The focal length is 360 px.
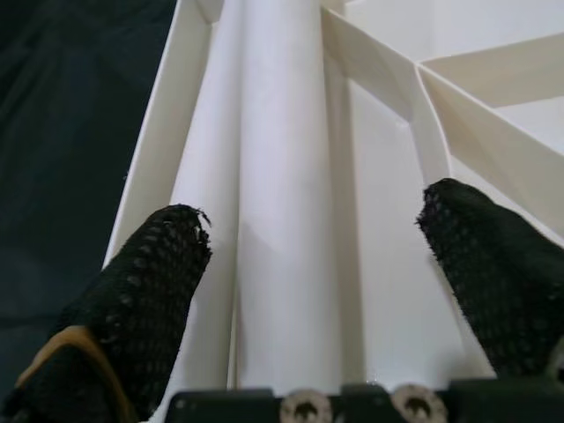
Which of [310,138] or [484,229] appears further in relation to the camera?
[310,138]

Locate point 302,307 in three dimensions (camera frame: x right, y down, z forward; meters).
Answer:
(0.005, 0.026, 0.093)

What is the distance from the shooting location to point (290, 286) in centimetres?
9.6

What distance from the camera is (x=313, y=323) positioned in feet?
0.299

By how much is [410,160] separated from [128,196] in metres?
0.121

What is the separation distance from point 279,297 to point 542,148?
3.85 inches

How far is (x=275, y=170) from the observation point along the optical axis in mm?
113

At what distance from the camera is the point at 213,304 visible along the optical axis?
0.351ft

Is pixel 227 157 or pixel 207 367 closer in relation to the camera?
pixel 207 367

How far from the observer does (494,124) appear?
0.415 feet

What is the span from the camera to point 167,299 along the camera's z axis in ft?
0.247

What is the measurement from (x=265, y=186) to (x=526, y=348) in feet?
0.247

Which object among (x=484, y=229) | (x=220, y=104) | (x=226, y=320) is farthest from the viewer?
(x=220, y=104)

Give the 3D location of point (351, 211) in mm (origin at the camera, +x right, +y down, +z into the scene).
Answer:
(27, 2, 149)

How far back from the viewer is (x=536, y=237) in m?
0.068

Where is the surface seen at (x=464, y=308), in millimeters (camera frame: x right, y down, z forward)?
(40, 23, 80)

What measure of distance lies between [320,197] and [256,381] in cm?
5.5

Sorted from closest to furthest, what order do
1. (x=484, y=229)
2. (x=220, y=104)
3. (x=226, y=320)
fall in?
(x=484, y=229) → (x=226, y=320) → (x=220, y=104)

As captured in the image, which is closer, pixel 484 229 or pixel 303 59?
pixel 484 229

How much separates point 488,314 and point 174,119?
0.157m

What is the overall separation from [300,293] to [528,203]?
9.5 cm

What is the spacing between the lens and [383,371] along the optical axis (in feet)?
0.370

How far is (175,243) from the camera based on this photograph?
3.40 inches
